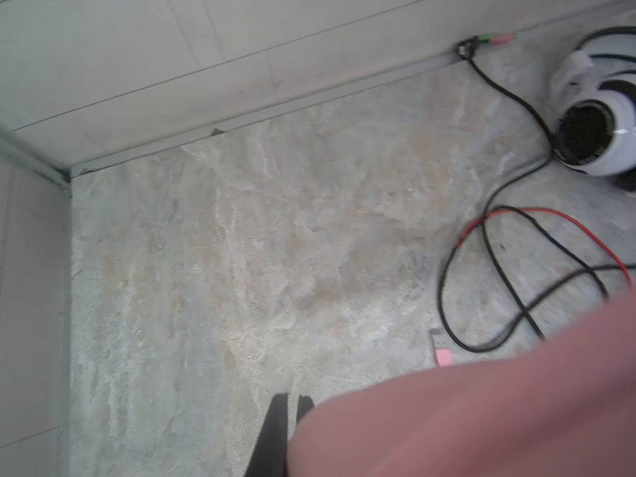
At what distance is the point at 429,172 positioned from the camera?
15.60 inches

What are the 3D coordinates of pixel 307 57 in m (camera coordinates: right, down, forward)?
(-0.020, -0.248, 0.409)

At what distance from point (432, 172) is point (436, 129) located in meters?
0.066

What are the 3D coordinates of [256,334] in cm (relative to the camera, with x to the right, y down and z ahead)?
(-8.1, 11.6, 33.2)

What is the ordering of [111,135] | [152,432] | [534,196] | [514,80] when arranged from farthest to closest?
[514,80]
[111,135]
[534,196]
[152,432]

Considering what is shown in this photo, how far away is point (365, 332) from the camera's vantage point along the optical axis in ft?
1.095

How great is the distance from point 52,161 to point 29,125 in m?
0.072

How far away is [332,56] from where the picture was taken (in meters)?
0.421

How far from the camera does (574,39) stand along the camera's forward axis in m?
0.457

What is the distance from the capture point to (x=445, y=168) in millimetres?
398

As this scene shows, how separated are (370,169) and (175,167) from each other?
0.301 m

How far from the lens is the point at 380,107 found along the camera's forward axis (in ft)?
1.410

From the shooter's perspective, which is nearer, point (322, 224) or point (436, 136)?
point (322, 224)

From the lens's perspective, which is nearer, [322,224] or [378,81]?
[322,224]

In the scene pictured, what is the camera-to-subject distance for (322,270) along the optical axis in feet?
1.169

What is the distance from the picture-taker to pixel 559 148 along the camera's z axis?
0.377m

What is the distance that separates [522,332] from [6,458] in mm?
637
